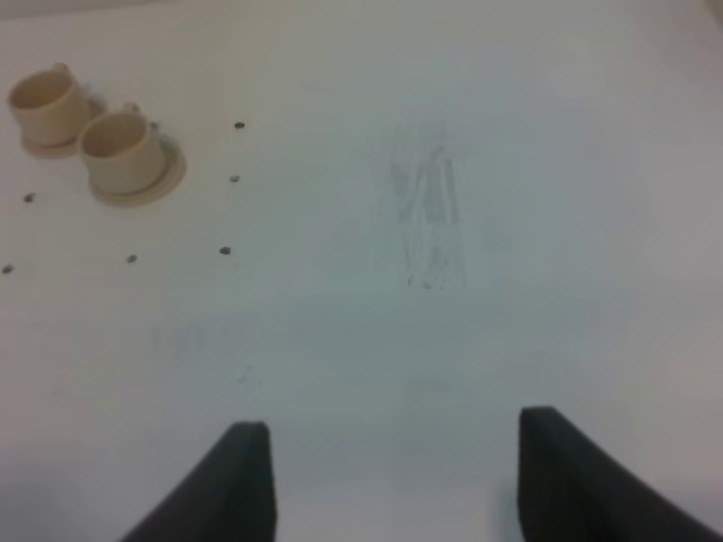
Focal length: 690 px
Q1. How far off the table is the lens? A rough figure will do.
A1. approximately 36 cm

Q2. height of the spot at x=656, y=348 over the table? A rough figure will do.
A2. approximately 0 cm

